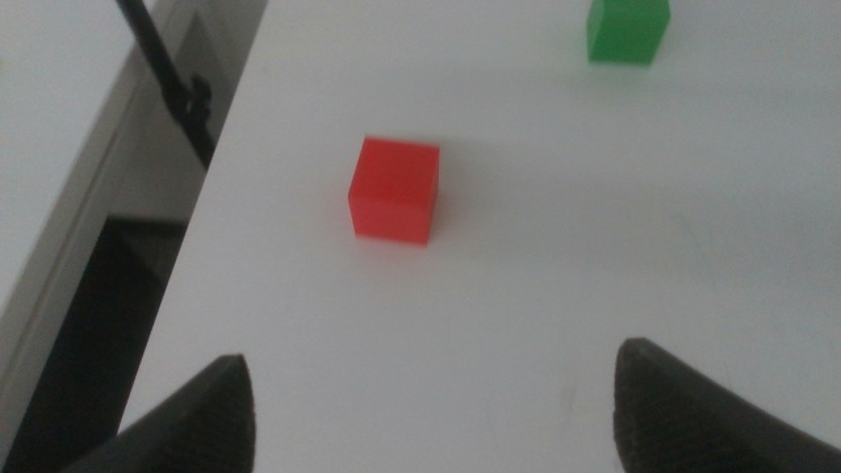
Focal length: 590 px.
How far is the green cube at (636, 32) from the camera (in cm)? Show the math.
Actual size ≈ 5.8 cm
Edge pixels: (586, 32), (665, 32)
Size in the image = 665 − 586 = 79 px
Distance from the camera = focal length × actual size / size in the image = 590 × 5.8 / 79 = 43.3 cm
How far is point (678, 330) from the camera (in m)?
0.36
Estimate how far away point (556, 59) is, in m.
0.48
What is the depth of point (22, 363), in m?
0.38
